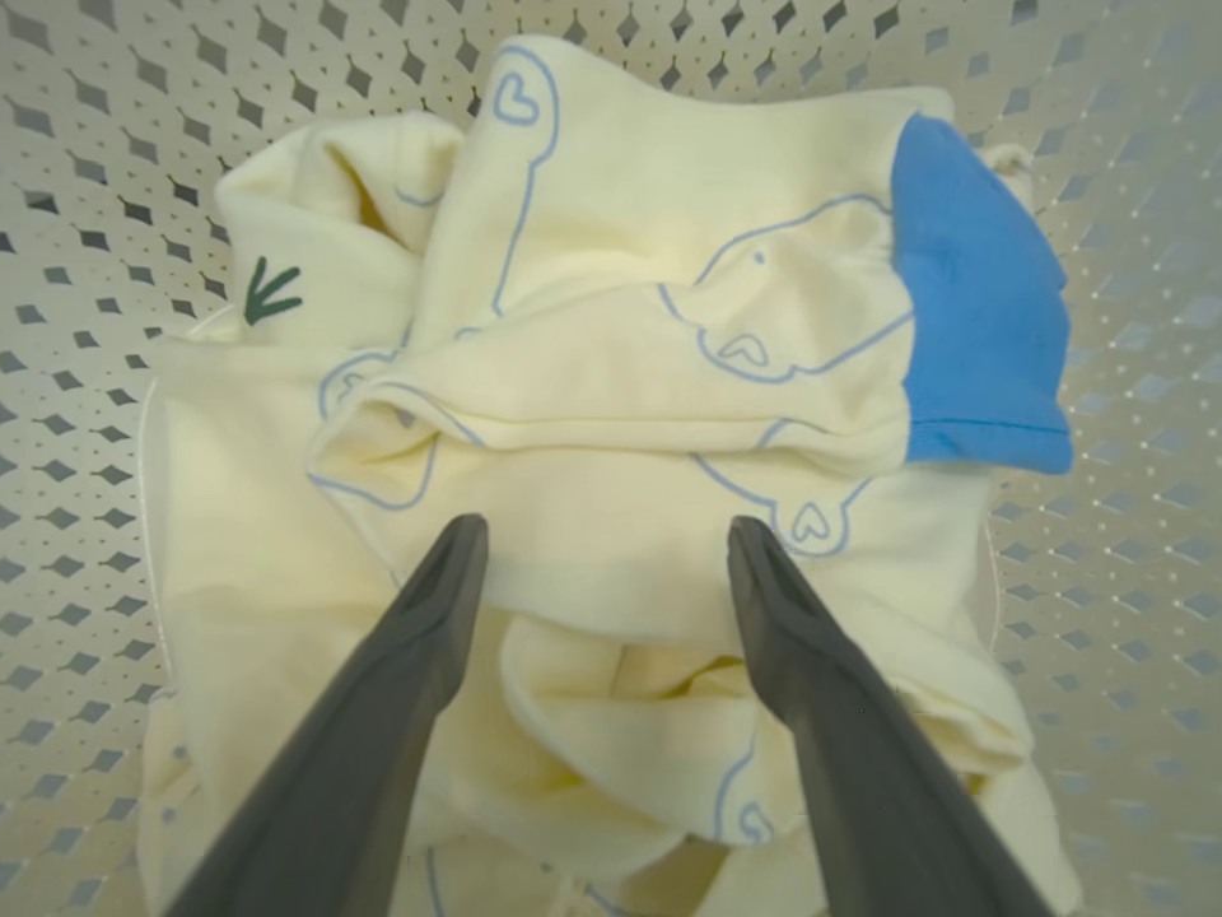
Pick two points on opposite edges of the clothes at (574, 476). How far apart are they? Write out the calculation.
Real span ≈ 19.7 cm
Opposite edges: (141, 476), (990, 476)
Span in the image = 990 - 141 = 849 px
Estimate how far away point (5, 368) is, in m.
0.128
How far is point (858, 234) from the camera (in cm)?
13.1
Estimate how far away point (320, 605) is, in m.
0.133
